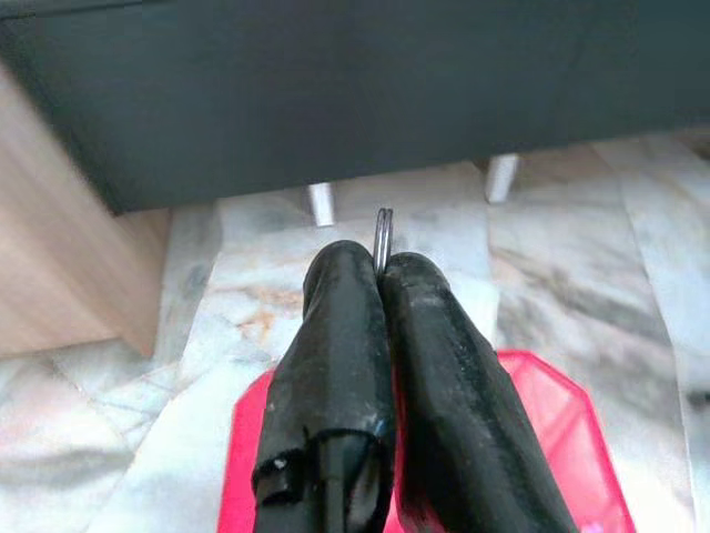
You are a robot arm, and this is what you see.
Tell me: the surface at (59, 476) or the surface at (585, 280), which is nearer the camera?
the surface at (59, 476)
Judging from the image, how far is the surface at (435, 283) from the surface at (523, 374)?
29.7 cm
Distance to the surface at (470, 154) exceeds distance to the surface at (435, 283) by how much?
73.3 cm
How far does the surface at (523, 374) lie from the point of view of this shot?
33.9 cm
What's the z-distance of the surface at (266, 213) from the camera?
107.5 cm
how far away is the surface at (192, 234) from the camera in this shot
104.6 cm
